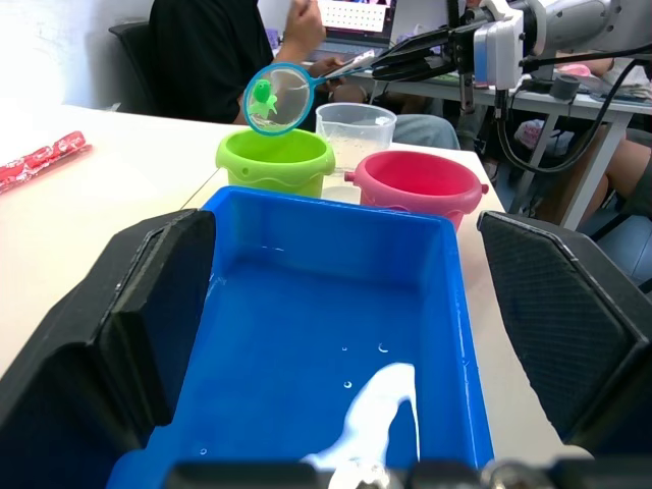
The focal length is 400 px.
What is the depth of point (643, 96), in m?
1.09
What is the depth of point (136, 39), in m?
0.92
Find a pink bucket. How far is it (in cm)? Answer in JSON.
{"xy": [401, 180], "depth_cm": 41.9}
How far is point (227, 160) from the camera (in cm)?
35.7
